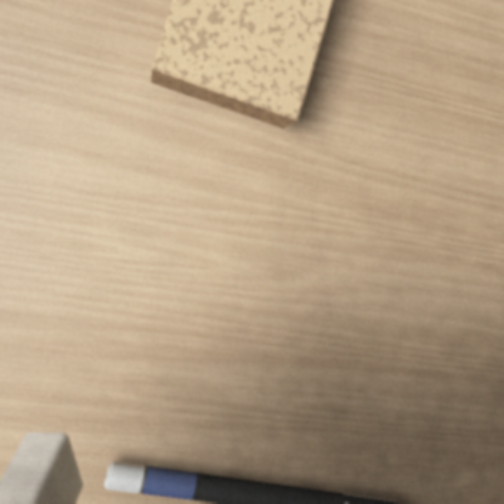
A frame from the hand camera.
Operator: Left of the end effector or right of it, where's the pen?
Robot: Left
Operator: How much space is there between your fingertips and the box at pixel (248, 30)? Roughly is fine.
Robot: 12 cm
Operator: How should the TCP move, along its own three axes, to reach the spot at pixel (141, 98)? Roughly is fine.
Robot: Left 7 cm, up 3 cm and forward 11 cm
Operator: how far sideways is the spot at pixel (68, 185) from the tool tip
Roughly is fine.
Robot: Left 9 cm
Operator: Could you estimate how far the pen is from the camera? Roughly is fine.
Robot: 19 cm
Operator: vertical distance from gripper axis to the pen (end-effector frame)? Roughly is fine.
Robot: Down 8 cm
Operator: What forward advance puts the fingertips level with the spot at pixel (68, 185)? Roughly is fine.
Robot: 9 cm
